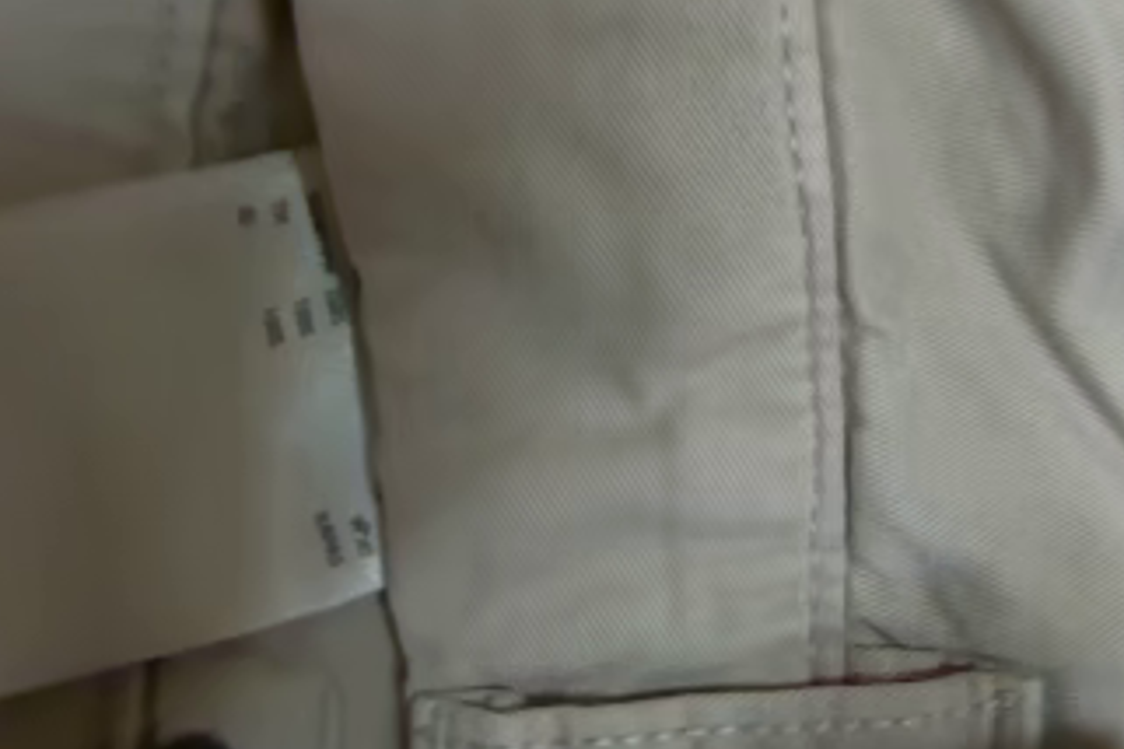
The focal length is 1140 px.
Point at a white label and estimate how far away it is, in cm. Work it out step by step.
Pixel: (61, 432)
Edge pixels: (22, 203), (135, 658)
Span in pixels = √((135 - 22)² + (658 - 203)²) = 469 px
Physical span ≈ 3.7 cm
Depth = focal length × physical span / span in pixels = 1140 × 3.7 / 469 = 9.0 cm
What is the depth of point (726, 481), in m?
0.10
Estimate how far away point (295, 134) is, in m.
0.10
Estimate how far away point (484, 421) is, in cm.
9.5
